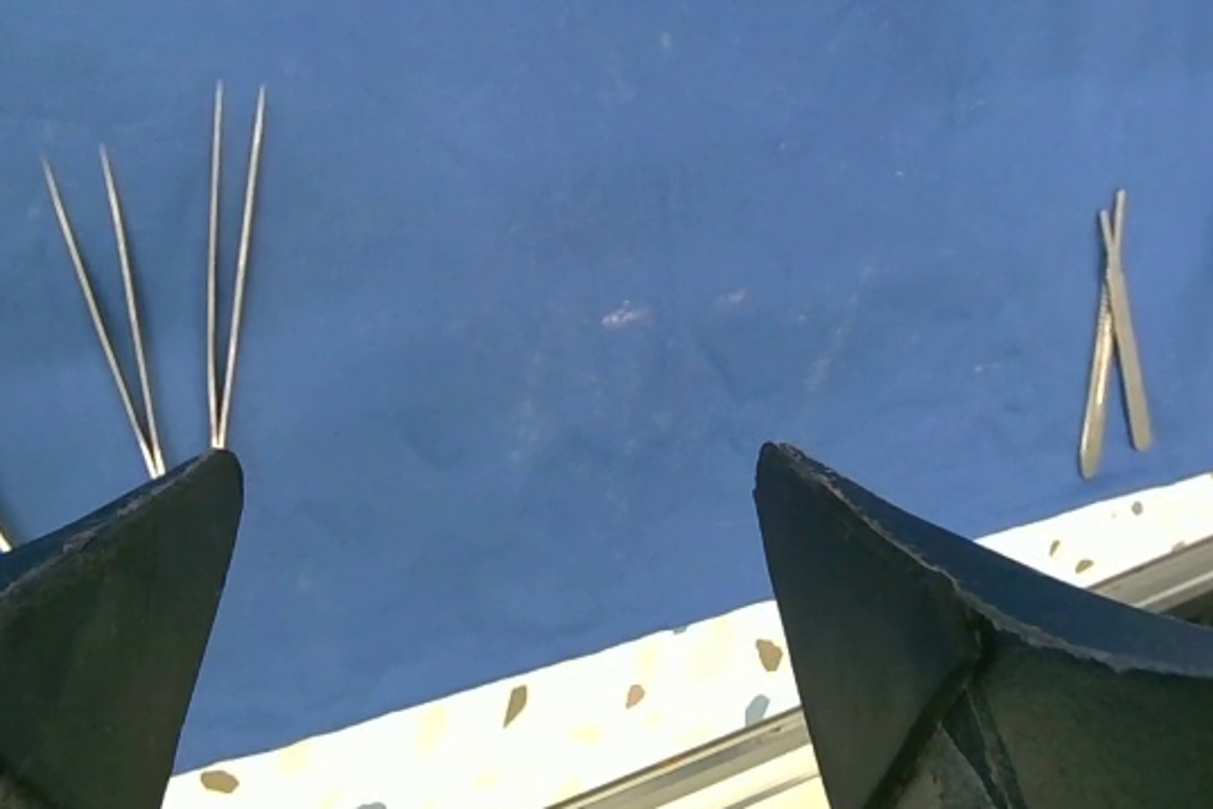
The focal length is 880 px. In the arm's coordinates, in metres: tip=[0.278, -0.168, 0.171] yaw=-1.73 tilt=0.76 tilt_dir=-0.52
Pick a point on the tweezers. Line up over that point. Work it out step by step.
Tweezers: at (1112, 315)
Spot straight below the gripper: (371, 322)
Offset right in the picture ≈ 0.341 m
Offset up in the picture ≈ -0.013 m
Picture right, in the arm's axes = (cos(yaw), sin(yaw)) = (cos(-1.73), sin(-1.73)) = (-0.159, -0.987)
Picture up, in the arm's axes = (-sin(yaw), cos(yaw)) = (0.987, -0.159)
Move = offset right × picture right + offset up × picture up = 0.341 × (-0.159, -0.987) + (-0.013) × (0.987, -0.159) = (-0.067, -0.335) m
New position = tip + move = (0.278, -0.168) + (-0.067, -0.335) = (0.211, -0.503) m
Length of the move = √((-0.067)² + (-0.335)²) = 0.342 m
Lined up already (within 0.02 m)? 0.342 ≥ 0.02, so no
